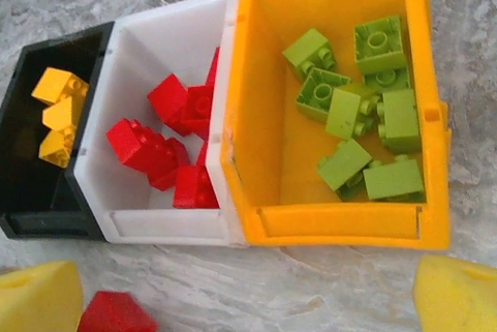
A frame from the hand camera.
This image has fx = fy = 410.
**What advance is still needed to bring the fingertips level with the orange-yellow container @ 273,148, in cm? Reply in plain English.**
Around 18.9 centimetres to go.

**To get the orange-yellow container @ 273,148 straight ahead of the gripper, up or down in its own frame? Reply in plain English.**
It's down.

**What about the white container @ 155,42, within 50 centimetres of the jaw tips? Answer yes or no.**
yes

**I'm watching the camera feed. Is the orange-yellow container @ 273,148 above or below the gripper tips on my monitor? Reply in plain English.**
In the picture, the orange-yellow container @ 273,148 is above the gripper tips.

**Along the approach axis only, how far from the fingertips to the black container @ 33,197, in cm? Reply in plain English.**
That'd be 24.5 centimetres.

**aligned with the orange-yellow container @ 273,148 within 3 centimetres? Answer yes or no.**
no

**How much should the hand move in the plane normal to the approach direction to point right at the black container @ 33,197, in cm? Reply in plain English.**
Move the gripper 19.8 centimetres left and 15.0 centimetres down.

